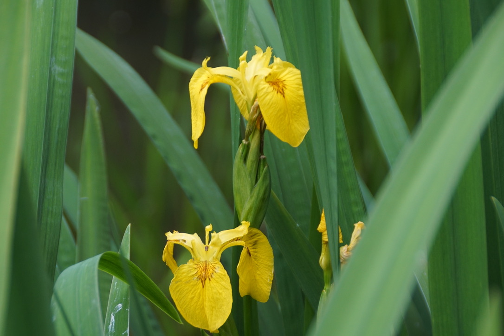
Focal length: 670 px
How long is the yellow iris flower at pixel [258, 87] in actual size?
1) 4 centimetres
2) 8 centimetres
2
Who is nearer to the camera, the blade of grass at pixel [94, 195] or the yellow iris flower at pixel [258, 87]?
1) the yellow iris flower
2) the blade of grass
1
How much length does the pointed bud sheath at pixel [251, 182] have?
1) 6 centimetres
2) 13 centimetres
1
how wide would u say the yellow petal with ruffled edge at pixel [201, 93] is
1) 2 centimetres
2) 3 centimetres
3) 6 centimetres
2
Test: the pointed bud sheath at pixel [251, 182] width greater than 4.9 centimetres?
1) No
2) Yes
1
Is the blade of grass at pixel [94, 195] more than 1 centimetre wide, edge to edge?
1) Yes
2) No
1
